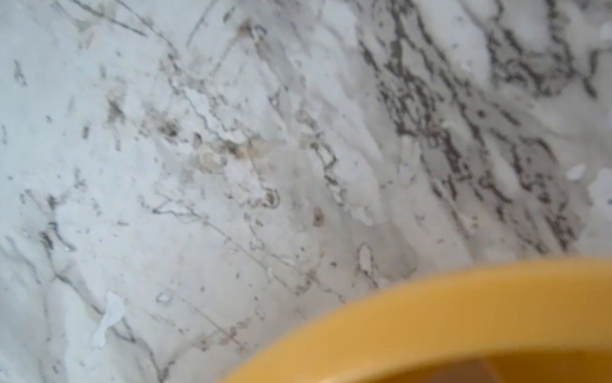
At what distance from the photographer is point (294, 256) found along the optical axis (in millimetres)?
107

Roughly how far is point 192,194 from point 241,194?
0.013 m

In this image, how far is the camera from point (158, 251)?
11.9 centimetres

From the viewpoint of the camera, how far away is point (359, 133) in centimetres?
10.2

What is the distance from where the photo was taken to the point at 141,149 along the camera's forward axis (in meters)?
0.120

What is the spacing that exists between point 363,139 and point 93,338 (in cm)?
8.6

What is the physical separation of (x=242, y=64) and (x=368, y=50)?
0.094 feet

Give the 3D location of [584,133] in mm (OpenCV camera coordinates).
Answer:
(53, -10, 87)

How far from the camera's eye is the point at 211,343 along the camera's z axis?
0.114 metres

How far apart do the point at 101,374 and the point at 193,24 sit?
85 millimetres

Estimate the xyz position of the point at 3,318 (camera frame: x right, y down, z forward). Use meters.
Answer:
(-0.084, 0.034, 0.136)

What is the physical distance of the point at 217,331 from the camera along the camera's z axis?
11.3cm

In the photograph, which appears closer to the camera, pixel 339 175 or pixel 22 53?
pixel 339 175

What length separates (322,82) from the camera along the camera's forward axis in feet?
0.344

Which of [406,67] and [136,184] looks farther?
[136,184]

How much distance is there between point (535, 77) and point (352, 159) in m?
0.039

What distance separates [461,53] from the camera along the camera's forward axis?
9.5 cm

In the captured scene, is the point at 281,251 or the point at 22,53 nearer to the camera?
the point at 281,251

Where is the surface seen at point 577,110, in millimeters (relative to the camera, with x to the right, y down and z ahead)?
(51, -14, 88)

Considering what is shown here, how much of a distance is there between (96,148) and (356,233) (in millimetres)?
70

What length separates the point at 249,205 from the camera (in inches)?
4.36
